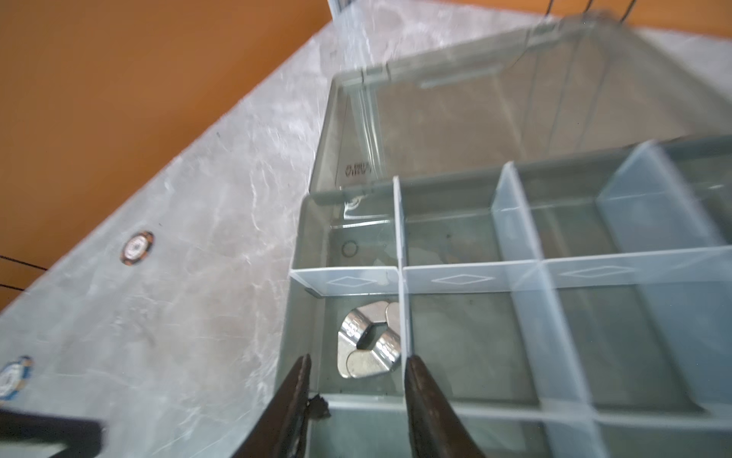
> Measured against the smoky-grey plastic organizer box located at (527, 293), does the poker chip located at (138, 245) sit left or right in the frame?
left
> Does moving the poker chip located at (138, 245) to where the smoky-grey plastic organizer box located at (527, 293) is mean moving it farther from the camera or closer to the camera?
closer
